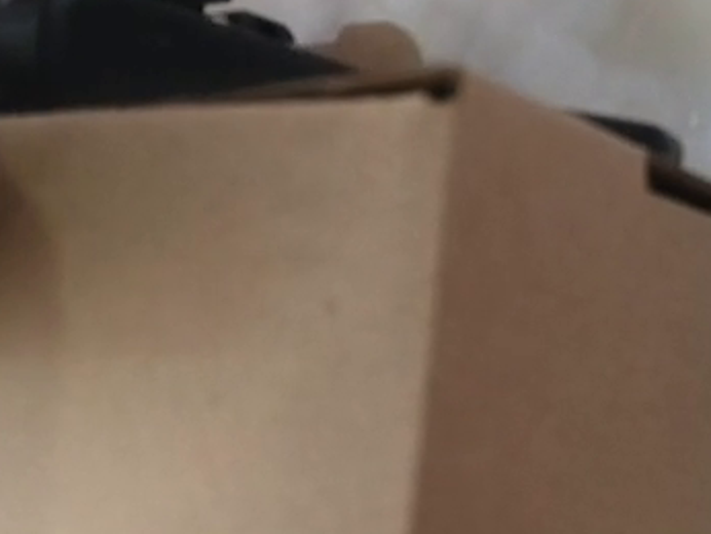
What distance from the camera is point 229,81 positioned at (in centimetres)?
12.7

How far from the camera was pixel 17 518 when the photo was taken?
0.349 feet

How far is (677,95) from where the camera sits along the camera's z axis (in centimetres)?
17.9

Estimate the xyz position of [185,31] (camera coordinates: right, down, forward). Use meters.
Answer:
(-0.021, -0.029, 0.128)

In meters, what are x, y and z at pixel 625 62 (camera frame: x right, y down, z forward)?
(0.049, -0.036, 0.185)

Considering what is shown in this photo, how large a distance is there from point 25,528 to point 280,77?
2.44 inches

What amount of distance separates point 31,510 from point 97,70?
0.05 meters

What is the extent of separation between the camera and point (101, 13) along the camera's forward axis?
0.13 metres

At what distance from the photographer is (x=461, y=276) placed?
8.8 cm

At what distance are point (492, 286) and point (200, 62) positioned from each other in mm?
54

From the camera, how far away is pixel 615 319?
0.11 metres

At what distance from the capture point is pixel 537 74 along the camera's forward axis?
0.640ft

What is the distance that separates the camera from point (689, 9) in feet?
0.59

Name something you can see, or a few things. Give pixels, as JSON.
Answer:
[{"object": "box", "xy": [220, 405]}]
